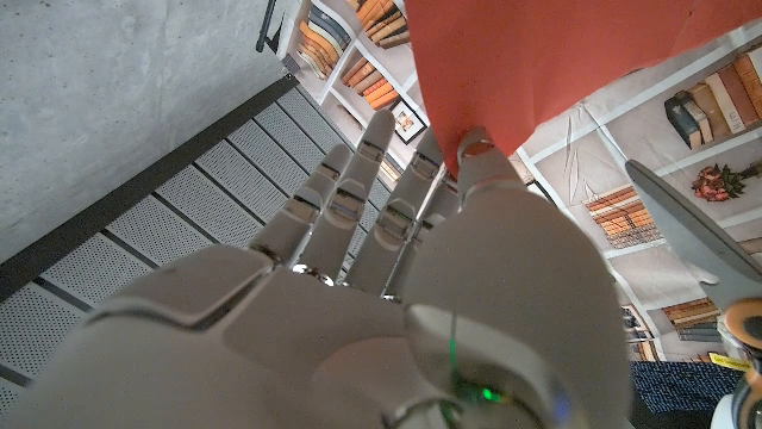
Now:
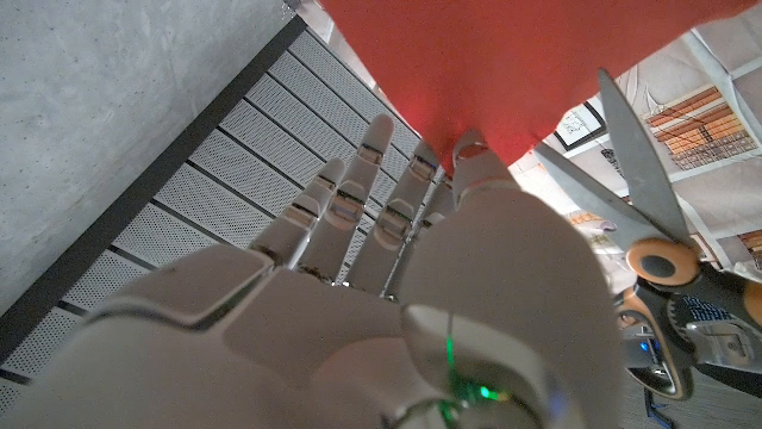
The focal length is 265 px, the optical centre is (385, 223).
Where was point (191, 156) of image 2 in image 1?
[157, 187]
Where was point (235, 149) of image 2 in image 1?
[208, 186]
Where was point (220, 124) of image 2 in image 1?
[197, 160]
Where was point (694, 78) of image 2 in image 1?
[618, 177]
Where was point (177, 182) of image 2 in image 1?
[136, 210]
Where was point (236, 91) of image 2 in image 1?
[218, 131]
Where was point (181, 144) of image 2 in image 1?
[151, 174]
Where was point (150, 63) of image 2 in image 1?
[140, 97]
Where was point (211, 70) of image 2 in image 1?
[198, 110]
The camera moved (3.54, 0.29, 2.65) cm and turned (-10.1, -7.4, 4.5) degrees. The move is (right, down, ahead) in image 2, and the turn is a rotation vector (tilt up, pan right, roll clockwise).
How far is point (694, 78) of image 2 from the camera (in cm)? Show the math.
In image 1: (618, 177)
Lens distortion: small, but non-square pixels can throw off triangulation
Depth by eye ≈ 49.6 cm
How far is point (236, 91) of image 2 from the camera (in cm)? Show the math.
In image 1: (218, 131)
Lens distortion: small, but non-square pixels can throw off triangulation
Depth by eye ≈ 130.7 cm
